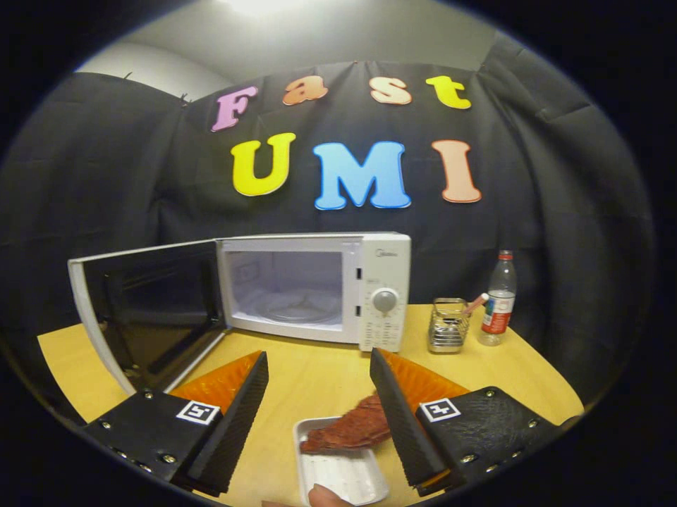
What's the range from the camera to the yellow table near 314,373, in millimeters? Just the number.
328
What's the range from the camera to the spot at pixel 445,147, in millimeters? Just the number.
735
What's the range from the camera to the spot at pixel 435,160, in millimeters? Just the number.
746
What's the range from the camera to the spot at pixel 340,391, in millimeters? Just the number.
278
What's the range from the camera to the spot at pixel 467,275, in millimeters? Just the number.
735
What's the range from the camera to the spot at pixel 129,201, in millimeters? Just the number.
729
